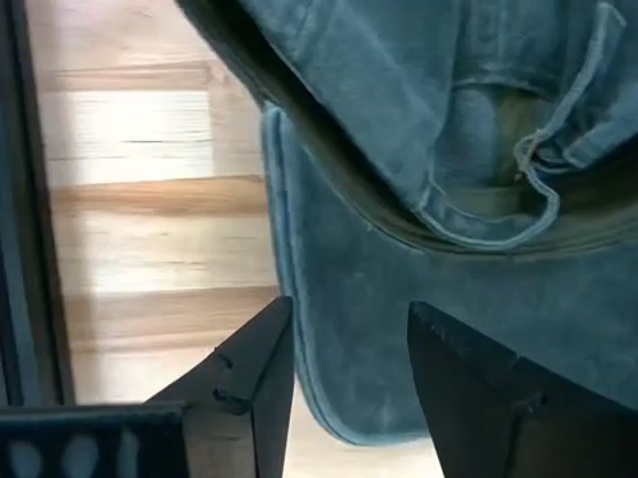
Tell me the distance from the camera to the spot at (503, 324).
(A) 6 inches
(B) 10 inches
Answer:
A
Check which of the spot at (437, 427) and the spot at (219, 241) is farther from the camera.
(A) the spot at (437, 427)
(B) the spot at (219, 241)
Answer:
B
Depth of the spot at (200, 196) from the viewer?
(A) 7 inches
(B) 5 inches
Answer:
A
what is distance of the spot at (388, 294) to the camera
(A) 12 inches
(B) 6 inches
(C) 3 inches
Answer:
B
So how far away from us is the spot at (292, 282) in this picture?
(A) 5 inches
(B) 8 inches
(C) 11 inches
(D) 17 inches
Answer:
A
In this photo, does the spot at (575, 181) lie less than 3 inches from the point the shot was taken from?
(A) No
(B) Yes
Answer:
A
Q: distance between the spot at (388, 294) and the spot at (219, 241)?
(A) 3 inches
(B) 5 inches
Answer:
A
